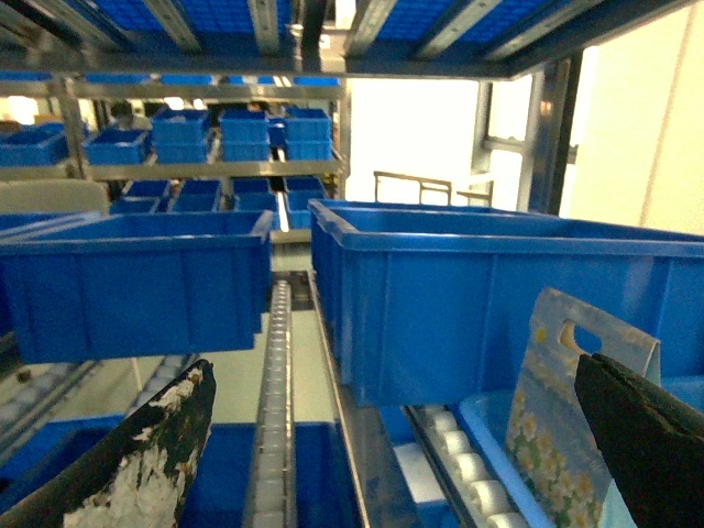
<question>Tell me how far into the scene the point at column 631, row 432 sits, measured from the camera. (in millimeters)</question>
<answer>roughly 83 mm</answer>
<question>closest to cam between the point at column 535, row 454 and the point at column 596, row 396?</question>
<answer>the point at column 596, row 396</answer>
<question>Need depth of the point at column 428, row 306 from the camera. (in millimeters)</question>
<answer>roughly 415 mm</answer>
